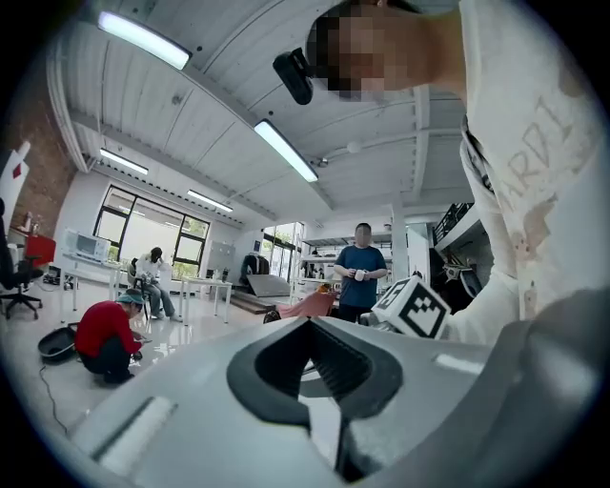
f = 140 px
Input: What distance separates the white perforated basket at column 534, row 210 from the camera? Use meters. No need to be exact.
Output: no white perforated basket in view
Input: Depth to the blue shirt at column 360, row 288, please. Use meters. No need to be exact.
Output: about 1.6 m
